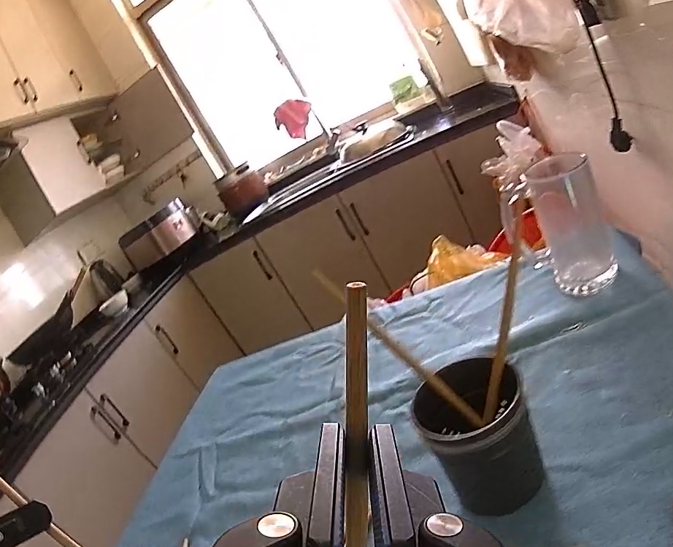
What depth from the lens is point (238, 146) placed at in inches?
87.13

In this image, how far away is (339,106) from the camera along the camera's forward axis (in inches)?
80.11

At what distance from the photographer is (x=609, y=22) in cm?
45.2

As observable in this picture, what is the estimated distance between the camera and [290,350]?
717 mm

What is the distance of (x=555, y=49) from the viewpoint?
0.55 m

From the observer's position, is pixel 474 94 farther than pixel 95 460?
Yes

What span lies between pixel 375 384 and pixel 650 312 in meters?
0.33

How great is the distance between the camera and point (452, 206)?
1512 millimetres

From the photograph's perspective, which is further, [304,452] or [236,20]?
[236,20]

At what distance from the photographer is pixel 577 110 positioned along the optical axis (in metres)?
0.79

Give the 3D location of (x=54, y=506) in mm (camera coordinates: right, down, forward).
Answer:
(-739, 576, 872)

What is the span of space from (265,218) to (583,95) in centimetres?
120.5

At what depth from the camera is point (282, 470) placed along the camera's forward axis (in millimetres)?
460

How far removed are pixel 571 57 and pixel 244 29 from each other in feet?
5.73

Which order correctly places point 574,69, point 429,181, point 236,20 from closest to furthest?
point 574,69 → point 429,181 → point 236,20

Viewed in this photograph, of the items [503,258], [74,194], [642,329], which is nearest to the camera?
[642,329]

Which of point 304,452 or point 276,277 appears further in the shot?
point 276,277

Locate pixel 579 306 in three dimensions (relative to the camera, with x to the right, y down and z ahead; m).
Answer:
(0.272, 0.032, 0.450)

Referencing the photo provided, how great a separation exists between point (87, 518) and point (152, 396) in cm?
49.7

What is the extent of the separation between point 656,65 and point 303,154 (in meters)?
1.89

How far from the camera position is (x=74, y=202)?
1.67m

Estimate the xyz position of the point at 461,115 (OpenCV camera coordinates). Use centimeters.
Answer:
(44.3, -57.5, 150.3)

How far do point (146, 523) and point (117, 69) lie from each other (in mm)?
2271
